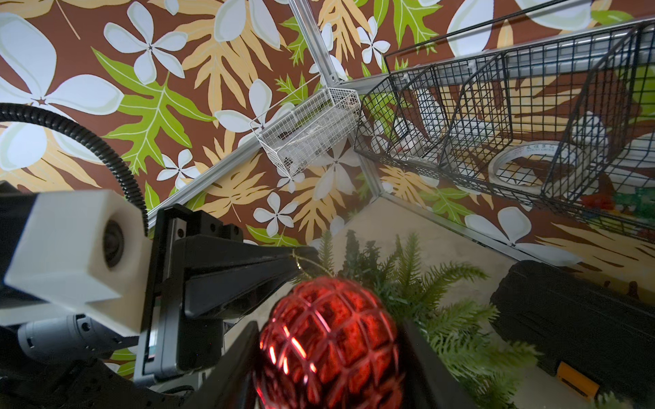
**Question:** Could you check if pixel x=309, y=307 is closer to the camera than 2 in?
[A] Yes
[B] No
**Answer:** [B] No

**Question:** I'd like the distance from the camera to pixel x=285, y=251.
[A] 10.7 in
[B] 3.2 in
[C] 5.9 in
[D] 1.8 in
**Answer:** [C] 5.9 in

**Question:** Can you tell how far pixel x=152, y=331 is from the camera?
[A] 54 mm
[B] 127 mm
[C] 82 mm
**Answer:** [B] 127 mm

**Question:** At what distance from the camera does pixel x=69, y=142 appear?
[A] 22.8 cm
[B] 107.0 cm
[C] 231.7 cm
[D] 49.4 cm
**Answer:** [D] 49.4 cm

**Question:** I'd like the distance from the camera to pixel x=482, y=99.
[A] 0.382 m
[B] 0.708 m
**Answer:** [A] 0.382 m

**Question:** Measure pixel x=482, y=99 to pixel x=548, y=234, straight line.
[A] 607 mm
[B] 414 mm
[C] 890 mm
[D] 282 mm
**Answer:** [D] 282 mm

